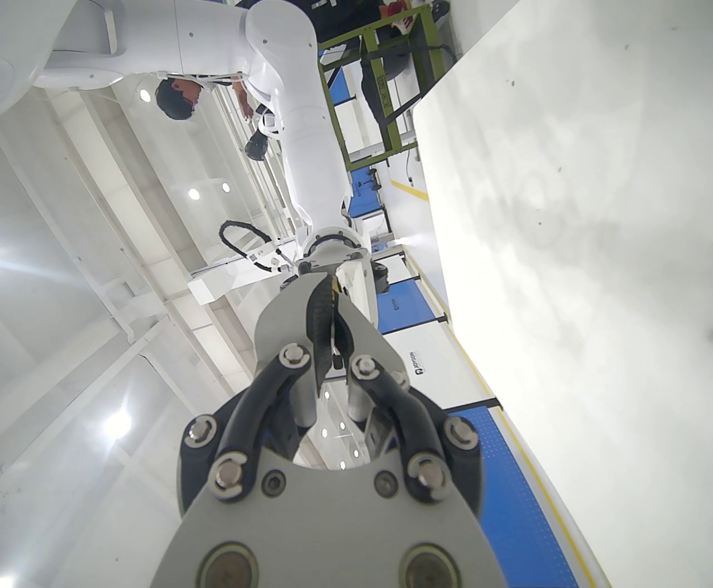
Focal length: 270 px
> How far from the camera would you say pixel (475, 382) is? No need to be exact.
About 267 cm.
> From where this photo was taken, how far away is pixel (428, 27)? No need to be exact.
About 128 cm.
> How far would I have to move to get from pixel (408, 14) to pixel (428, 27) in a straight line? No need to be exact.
About 12 cm.
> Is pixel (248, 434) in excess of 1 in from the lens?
Yes.
